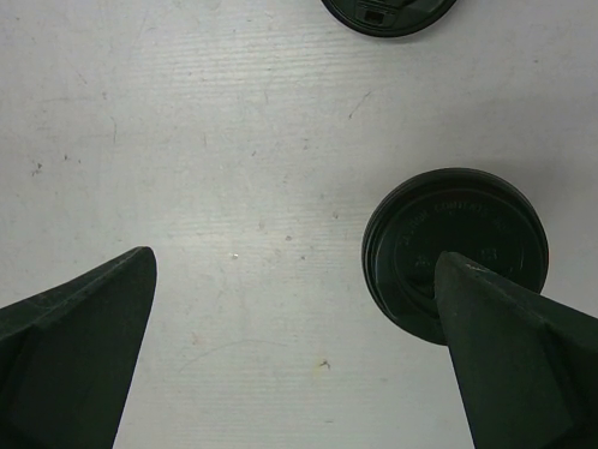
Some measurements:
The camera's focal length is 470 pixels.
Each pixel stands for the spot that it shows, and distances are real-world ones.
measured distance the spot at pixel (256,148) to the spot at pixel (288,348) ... 15 cm.
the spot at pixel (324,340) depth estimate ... 36 cm.
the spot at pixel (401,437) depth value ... 37 cm.
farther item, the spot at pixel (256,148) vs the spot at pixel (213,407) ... The spot at pixel (213,407).
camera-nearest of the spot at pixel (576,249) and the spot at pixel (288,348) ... The spot at pixel (576,249).
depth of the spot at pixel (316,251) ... 34 cm.
